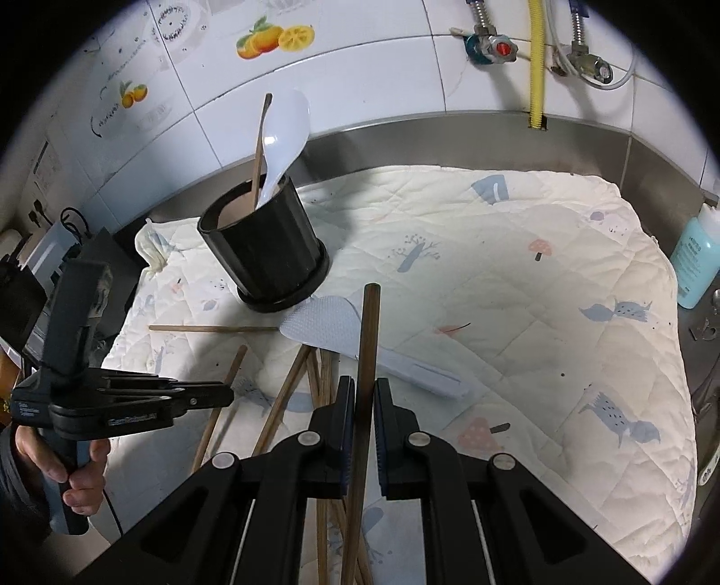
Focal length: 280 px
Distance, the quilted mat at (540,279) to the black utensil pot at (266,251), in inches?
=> 10.0
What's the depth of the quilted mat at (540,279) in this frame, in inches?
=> 8.7
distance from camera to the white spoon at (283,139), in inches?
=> 8.6
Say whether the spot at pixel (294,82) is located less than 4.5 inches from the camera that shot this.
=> no
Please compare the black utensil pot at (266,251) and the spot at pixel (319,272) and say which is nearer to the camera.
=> black utensil pot at (266,251)
